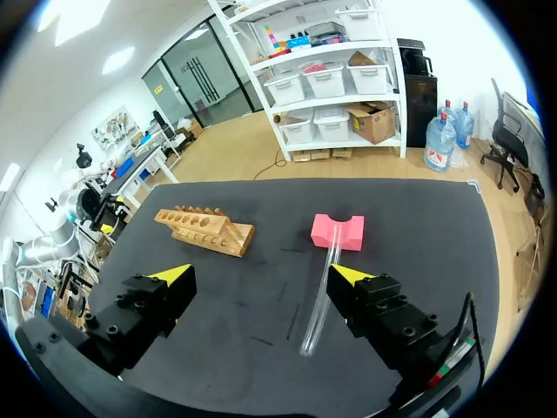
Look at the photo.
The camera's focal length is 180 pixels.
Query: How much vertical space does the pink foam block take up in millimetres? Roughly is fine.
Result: 41
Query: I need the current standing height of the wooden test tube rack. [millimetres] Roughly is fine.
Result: 86
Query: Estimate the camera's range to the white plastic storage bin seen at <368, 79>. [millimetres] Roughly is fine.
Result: 910
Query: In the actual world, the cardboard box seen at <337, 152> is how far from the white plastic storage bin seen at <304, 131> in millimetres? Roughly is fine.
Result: 354
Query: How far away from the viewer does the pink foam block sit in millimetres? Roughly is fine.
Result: 270
